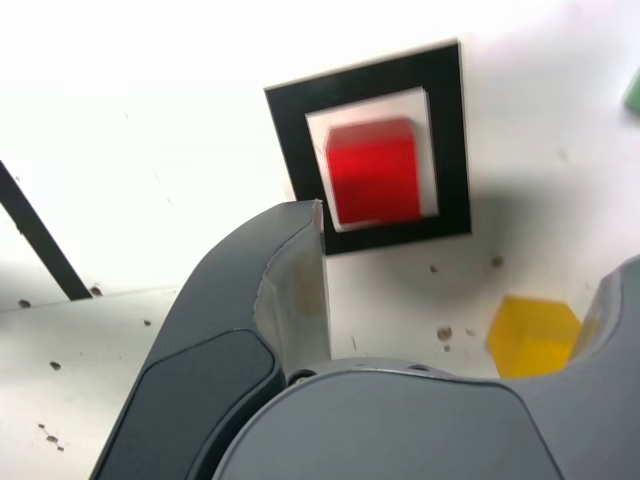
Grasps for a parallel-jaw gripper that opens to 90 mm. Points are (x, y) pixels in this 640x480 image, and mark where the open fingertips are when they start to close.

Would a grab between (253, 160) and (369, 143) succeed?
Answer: No

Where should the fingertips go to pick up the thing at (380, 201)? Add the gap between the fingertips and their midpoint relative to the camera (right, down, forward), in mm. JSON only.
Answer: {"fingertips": [[315, 172], [433, 155]], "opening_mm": 62, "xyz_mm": [29, -40, 206]}

